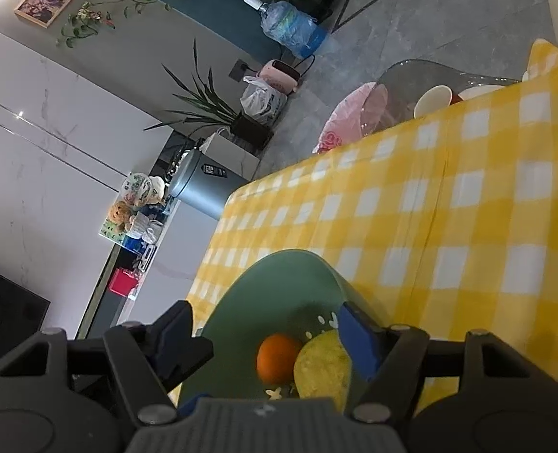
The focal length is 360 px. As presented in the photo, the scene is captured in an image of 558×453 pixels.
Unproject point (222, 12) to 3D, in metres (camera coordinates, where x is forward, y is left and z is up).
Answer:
(2.244, 0.387, 1.507)

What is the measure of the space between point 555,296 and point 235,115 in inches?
82.28

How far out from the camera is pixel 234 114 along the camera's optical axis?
2079 millimetres

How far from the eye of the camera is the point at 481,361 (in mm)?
72

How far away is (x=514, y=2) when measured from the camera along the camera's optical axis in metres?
0.819

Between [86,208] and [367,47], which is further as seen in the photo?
[86,208]

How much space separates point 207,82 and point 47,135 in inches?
41.30

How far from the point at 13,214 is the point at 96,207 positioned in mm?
488

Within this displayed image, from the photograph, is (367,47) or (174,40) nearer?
(367,47)

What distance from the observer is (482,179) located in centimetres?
23.3

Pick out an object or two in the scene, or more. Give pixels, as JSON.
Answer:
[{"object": "glass bowl", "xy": [417, 89]}]

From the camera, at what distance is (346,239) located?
34.2 centimetres

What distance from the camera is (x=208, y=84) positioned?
2131 mm

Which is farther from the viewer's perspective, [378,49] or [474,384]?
[378,49]

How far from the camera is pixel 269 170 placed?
1.891 meters

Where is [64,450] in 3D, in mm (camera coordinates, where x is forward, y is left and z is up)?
(41, 33, -35)

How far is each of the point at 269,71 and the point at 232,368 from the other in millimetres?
2046

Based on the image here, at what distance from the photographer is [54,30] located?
172.1cm
